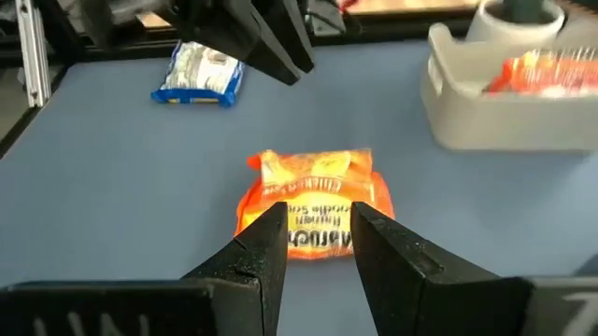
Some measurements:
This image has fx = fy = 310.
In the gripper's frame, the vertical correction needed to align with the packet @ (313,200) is 6 cm down.
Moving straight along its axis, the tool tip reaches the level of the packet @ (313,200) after 13 cm.
